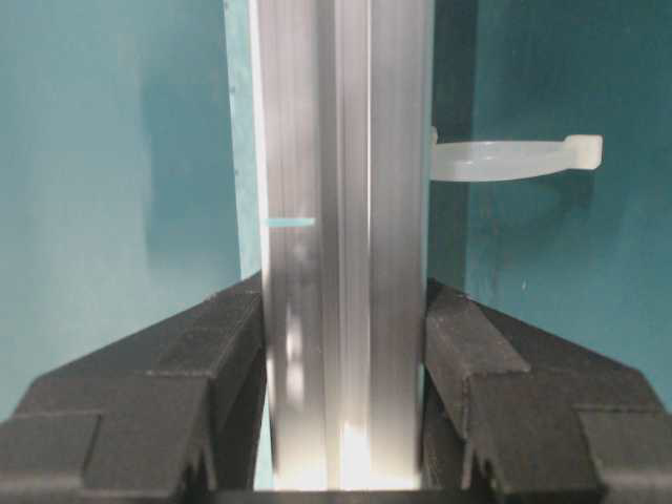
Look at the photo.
Query: Estimate the real-world distance between the surface at (642, 170) and the surface at (522, 158). Round it.
Result: 0.03 m
Query: Can you tell how far the surface at (294, 155) is from the camera? Round it.
Result: 0.12 m
Query: Distance of the surface at (522, 158) from the lens? Round it.
Result: 0.16 m
Query: Give me the depth of the surface at (182, 440). Round it.
Result: 0.08 m
Query: Tell me the distance between the camera and the surface at (150, 72). Round it.
Result: 0.16 m
Query: distance from the surface at (182, 440) to the surface at (419, 455)? Round it.
Result: 0.07 m
Query: How distant is the surface at (50, 219) from the surface at (150, 72)? Round it.
Result: 0.05 m
Query: Is the surface at (50, 219) farther from the camera than the surface at (419, 455)? Return a boolean.
Result: true
